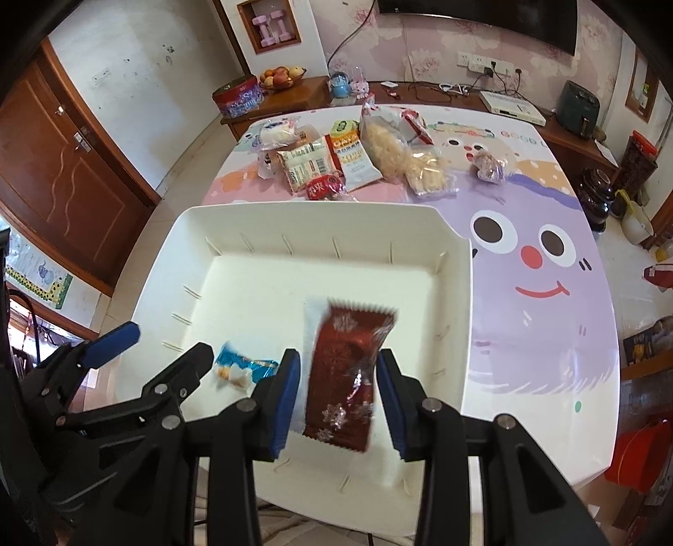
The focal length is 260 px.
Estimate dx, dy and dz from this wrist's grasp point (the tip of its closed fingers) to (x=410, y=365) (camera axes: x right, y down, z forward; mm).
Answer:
(68, 36, 100)

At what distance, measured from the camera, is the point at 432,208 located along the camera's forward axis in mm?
195

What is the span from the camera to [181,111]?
1.621 metres

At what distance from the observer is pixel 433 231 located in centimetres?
21.6

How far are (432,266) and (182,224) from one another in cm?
29.5

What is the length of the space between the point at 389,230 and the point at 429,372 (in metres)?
0.138

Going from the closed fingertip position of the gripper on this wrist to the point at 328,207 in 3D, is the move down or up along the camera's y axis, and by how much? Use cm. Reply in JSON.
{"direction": "up", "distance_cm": 11.1}

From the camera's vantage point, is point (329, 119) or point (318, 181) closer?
point (318, 181)

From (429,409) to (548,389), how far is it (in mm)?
230

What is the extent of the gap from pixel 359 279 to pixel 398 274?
43 mm

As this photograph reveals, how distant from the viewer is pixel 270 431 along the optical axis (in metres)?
0.067

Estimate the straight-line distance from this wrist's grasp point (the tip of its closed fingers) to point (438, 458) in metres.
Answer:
0.082

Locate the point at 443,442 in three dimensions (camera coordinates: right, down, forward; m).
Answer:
(0.029, 0.042, 0.057)

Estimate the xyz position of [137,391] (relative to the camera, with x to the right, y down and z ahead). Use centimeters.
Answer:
(-23.1, 11.8, 21.3)

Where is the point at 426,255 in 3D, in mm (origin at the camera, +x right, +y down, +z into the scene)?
(89, -34, 246)

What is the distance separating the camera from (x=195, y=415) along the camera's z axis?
242mm

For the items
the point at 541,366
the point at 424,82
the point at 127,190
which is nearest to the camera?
the point at 541,366

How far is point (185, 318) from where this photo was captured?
0.947 feet

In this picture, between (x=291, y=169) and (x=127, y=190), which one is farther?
(x=127, y=190)

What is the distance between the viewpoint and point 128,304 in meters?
1.287

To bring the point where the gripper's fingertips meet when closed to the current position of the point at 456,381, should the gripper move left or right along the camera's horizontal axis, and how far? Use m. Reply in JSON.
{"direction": "right", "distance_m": 0.078}

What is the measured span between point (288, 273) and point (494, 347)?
0.789 feet

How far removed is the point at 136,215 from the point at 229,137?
3.517 feet

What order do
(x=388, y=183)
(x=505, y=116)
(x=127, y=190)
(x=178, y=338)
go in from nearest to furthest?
(x=178, y=338)
(x=388, y=183)
(x=505, y=116)
(x=127, y=190)

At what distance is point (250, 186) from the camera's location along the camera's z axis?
0.394m

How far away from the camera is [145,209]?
169.1cm

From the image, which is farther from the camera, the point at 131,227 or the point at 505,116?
the point at 131,227
